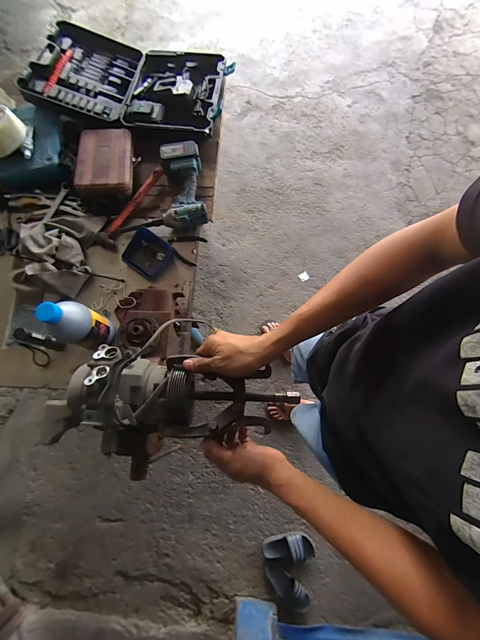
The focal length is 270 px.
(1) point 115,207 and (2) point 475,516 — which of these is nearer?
(2) point 475,516

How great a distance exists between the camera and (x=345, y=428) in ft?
1.404

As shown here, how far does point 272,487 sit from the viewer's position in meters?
0.399

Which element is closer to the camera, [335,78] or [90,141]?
[90,141]

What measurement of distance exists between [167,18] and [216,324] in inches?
85.16

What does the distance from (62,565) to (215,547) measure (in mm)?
679

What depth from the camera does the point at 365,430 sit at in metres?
0.385

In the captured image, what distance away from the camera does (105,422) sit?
1.225 feet

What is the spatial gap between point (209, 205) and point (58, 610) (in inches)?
69.92

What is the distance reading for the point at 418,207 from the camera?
157.8 cm

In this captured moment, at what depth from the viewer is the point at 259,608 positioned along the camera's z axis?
1.128 m

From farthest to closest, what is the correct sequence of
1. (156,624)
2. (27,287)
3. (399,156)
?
(399,156) > (156,624) > (27,287)

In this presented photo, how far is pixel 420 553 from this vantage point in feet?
1.103

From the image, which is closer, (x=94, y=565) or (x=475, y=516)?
(x=475, y=516)

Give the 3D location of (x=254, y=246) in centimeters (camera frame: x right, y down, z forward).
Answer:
(8.7, -42.6, 158.4)

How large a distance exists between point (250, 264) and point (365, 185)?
2.763 ft

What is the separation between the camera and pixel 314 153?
1684mm

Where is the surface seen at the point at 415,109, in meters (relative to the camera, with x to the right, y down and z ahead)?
(1.090, -1.308, 1.688)

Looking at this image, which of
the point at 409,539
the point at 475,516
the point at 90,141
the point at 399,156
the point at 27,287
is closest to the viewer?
the point at 475,516

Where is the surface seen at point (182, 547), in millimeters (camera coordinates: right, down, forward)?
(-260, 1032, 1245)

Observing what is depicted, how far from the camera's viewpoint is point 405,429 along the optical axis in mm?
304

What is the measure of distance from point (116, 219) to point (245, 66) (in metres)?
1.747

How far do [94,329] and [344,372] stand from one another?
539 mm
